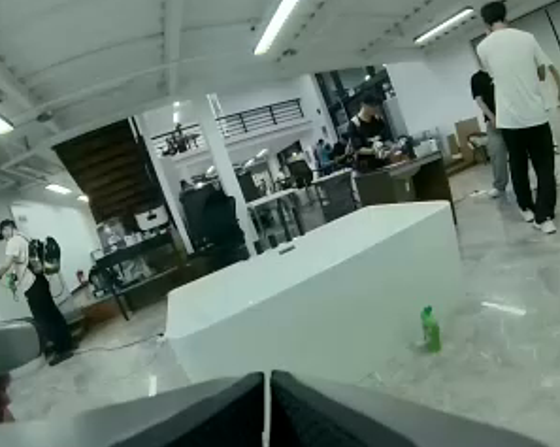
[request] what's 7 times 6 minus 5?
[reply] it's 37
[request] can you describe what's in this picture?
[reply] a tilted view of a busy workshop or office space with a big white box-like object on a shiny floor, a green bottle beside it, and several people around desks and shelves.
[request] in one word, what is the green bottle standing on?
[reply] floor
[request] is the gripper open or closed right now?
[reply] it looks closed
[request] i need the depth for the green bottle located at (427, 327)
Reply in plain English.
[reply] 117 cm.
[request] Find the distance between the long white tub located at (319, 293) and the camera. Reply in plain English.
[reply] Approximately 108 cm.
